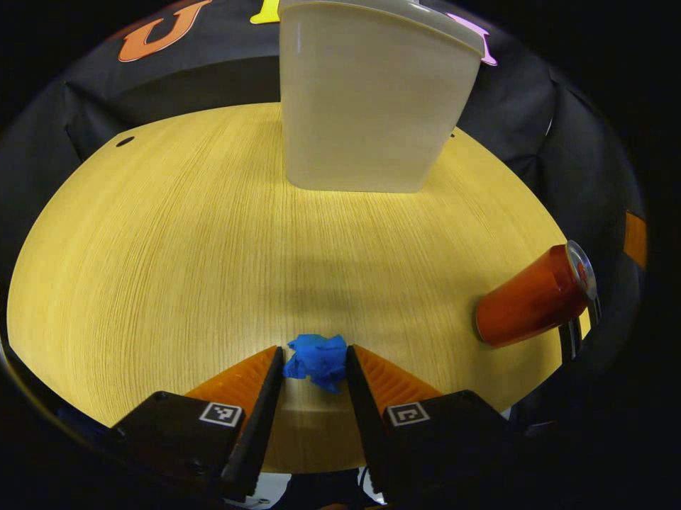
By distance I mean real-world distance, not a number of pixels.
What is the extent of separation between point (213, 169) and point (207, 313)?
0.739ft

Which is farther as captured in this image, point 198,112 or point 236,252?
point 198,112

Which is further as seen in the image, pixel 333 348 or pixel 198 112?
pixel 198 112

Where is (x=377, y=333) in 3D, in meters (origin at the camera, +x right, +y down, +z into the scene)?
(0.030, 0.070, 0.168)

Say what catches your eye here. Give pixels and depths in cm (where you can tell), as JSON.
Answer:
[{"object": "blue crumpled paper", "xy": [316, 361], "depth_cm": 13.2}, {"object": "red pop can", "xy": [530, 297]}, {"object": "wooden table", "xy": [164, 234], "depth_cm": 18.7}]

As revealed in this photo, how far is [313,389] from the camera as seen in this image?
0.433 ft

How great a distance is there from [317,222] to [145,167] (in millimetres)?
334

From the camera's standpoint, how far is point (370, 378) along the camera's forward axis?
3.92 inches

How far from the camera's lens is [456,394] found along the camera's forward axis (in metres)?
0.069

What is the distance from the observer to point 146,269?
6.34 inches

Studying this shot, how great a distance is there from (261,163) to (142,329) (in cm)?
26.8

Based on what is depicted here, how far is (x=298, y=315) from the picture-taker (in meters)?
0.166

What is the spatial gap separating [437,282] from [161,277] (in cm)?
26.1

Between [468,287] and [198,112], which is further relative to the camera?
[198,112]

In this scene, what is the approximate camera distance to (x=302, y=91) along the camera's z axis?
0.142 meters

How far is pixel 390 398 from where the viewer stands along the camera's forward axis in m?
0.080

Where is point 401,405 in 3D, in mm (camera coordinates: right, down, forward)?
(25, 65, 67)

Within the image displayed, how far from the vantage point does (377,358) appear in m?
0.122
